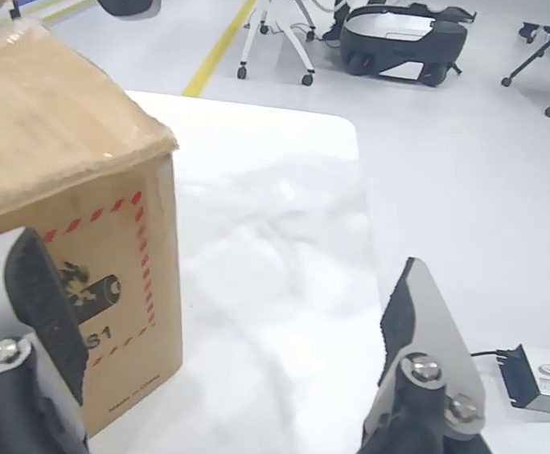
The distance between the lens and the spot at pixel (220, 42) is 2.90 meters.
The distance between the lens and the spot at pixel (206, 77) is 2.39 meters.
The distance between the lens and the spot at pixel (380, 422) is 0.09 meters.
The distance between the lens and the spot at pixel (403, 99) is 2.35 meters.
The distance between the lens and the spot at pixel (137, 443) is 0.21 meters.
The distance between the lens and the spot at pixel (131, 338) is 0.18 meters.
